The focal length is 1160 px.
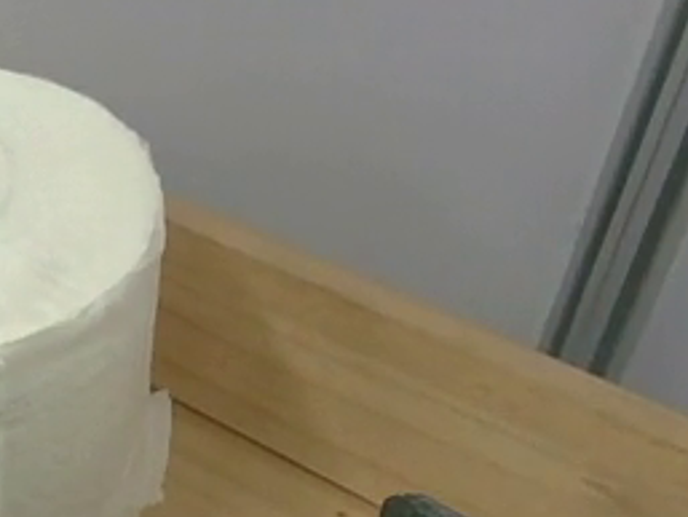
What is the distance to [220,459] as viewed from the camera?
0.992ft

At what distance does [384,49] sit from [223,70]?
65 mm

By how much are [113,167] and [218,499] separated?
0.11m

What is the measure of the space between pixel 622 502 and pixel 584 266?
11.76 inches

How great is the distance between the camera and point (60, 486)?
0.19 m

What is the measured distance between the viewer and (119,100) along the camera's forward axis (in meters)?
0.48

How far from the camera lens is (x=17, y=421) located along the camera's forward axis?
0.17m

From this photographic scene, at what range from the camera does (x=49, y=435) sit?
18.2 cm

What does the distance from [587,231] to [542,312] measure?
1.96 inches

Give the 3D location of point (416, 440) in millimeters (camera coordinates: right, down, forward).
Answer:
(16, 43, 284)

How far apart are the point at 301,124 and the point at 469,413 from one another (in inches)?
9.73

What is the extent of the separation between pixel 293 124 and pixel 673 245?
0.17 m

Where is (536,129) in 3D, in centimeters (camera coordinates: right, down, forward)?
(7.7, -5.2, 53.0)

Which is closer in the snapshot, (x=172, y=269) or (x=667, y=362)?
(x=172, y=269)

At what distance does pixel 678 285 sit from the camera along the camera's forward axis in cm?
55.5

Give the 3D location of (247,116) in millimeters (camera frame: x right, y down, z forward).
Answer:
(-41, -58, 493)

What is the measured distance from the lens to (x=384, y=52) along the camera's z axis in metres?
0.49

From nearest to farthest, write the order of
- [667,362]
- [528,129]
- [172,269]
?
[172,269] < [528,129] < [667,362]

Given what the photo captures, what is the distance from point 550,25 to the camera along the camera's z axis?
507mm

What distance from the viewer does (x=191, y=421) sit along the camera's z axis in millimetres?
312

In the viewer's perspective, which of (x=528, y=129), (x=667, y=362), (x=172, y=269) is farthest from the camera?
(x=667, y=362)
